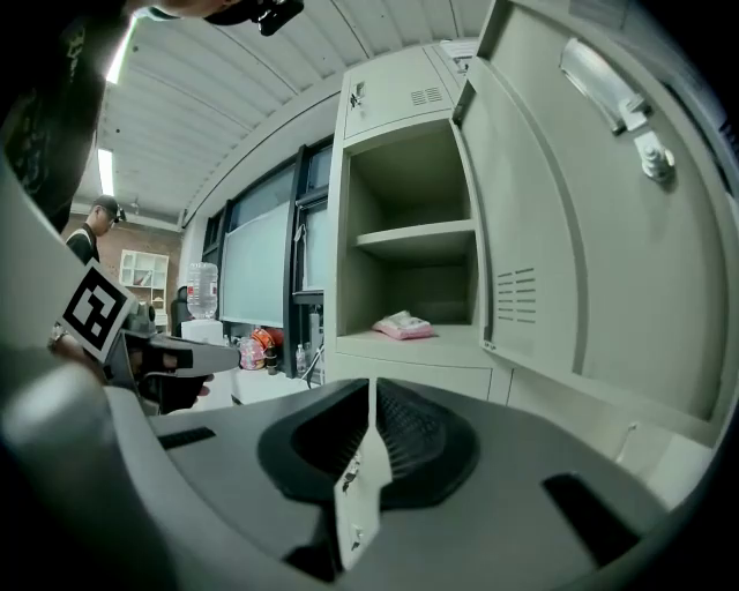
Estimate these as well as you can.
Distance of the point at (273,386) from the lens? 1.184 metres
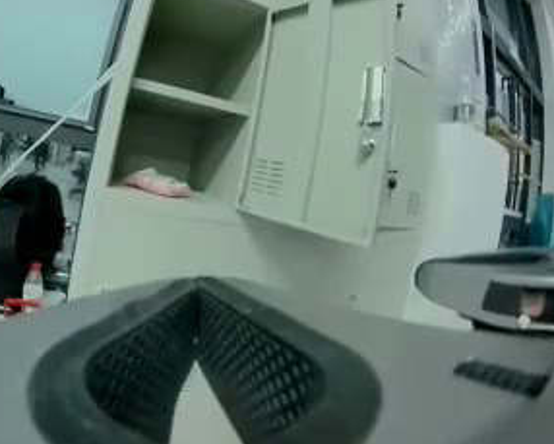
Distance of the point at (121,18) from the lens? 0.866 metres
